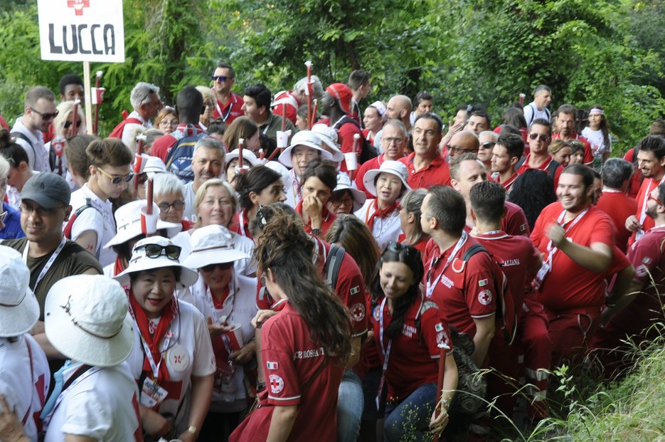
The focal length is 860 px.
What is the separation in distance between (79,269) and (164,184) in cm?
137

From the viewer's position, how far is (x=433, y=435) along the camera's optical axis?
16.2 feet

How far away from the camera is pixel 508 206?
6.24 m

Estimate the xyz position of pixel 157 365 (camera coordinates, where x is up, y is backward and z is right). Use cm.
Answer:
(-72, -427, -88)

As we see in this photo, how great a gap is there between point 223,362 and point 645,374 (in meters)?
2.53

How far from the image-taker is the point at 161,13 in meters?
15.1

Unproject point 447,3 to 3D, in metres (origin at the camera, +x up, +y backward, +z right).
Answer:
(4.48, -18.01, 2.36)

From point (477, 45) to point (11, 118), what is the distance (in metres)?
9.02

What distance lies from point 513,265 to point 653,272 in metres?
1.47

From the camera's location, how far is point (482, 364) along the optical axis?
17.4ft

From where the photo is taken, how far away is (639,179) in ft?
31.8

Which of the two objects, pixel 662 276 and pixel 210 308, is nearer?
pixel 210 308

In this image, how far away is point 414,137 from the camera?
767 centimetres

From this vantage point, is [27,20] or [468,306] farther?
[27,20]

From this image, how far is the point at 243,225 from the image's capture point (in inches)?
243

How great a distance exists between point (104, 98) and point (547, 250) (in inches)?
420

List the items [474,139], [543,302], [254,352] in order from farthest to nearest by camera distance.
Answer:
1. [474,139]
2. [543,302]
3. [254,352]

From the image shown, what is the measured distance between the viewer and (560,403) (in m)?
5.92

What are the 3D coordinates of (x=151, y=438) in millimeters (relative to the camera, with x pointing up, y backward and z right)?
(-1063, -4167, -885)

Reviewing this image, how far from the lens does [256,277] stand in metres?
5.29

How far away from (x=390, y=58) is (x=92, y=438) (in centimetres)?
1331

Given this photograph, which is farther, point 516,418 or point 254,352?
point 516,418

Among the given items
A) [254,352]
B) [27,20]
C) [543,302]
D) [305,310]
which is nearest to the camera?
[305,310]
